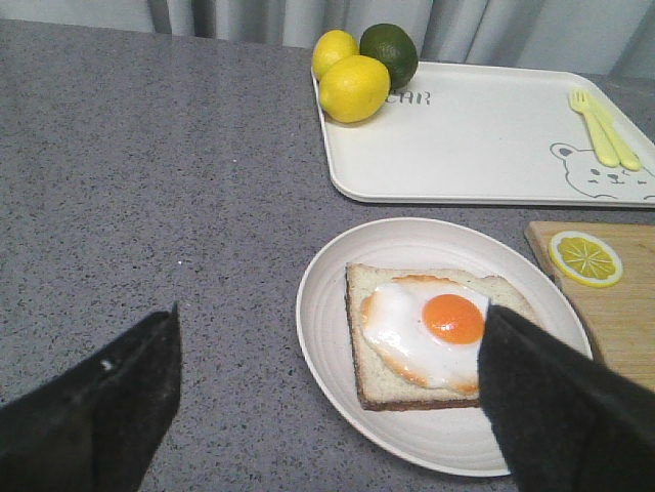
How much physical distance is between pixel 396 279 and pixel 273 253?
100 mm

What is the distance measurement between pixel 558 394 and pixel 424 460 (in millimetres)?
222

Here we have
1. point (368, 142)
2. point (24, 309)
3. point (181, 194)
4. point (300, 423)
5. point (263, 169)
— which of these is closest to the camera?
point (300, 423)

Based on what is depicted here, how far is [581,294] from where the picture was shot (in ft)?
1.265

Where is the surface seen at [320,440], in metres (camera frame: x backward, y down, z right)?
(-0.296, 0.127, -0.004)

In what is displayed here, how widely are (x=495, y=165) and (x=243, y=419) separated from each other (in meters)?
0.360

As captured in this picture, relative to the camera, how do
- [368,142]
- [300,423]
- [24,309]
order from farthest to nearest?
1. [368,142]
2. [24,309]
3. [300,423]

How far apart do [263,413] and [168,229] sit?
17.1 cm

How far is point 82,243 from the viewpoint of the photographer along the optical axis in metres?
0.378

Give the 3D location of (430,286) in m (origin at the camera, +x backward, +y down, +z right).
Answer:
(-0.358, 0.045, 0.073)

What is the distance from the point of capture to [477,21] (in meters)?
0.671

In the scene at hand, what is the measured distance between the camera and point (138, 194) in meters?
0.424

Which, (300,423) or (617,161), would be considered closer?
(300,423)

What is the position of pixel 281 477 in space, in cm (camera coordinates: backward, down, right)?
(-27.8, 13.9, -2.6)

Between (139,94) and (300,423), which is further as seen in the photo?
(139,94)

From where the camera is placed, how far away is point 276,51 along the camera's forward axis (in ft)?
2.120

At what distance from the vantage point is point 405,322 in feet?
1.087

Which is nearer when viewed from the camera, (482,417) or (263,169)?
(482,417)

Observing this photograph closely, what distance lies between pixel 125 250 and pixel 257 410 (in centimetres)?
16.2

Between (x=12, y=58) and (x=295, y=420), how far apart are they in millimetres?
510

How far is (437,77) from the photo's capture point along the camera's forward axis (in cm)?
64.5

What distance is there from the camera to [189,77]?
574mm

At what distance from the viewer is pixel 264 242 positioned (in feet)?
1.321
